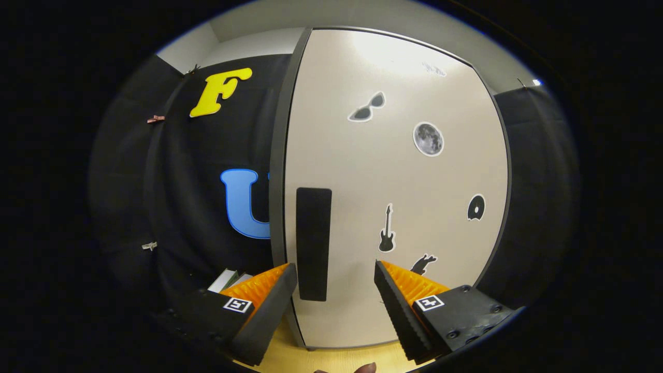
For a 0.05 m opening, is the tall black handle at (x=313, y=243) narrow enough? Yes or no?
Yes
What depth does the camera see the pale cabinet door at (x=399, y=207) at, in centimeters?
17.4 cm
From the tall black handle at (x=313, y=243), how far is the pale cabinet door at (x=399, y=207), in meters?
0.101 m
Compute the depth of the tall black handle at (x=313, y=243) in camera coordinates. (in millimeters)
169 mm
